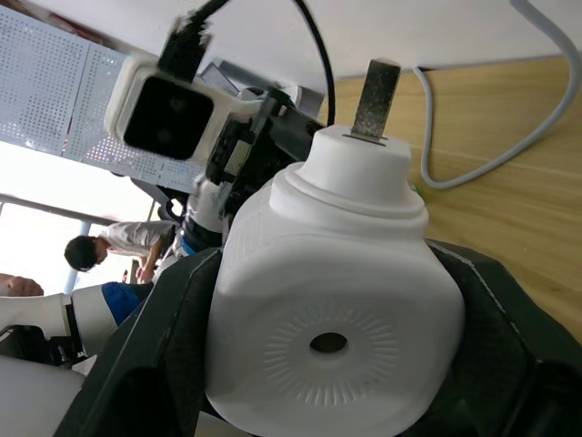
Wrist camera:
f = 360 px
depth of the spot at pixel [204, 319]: 7.9 cm.
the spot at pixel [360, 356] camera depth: 8.1 cm.
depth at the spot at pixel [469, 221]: 35.0 cm.
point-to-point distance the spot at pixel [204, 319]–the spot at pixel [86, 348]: 30.8 cm.
